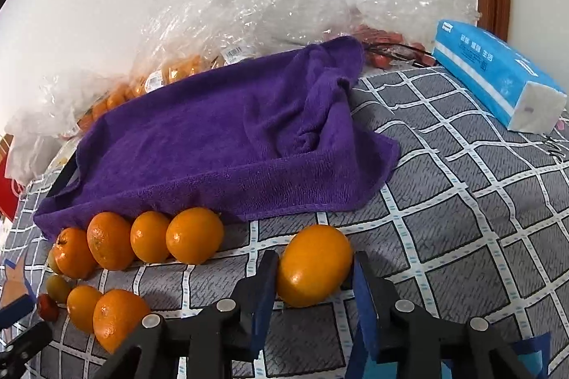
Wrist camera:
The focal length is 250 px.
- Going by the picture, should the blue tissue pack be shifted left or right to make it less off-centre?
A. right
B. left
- B
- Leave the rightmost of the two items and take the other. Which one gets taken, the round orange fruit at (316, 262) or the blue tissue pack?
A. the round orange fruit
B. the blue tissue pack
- A
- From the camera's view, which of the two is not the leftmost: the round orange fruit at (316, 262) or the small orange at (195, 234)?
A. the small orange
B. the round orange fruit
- B
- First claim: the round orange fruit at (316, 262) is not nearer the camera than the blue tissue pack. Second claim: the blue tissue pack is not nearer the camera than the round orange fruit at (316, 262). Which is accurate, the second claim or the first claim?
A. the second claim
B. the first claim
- A
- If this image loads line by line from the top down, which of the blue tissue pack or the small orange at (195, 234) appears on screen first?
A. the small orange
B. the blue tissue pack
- B
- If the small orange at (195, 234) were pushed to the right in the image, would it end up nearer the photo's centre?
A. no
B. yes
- B
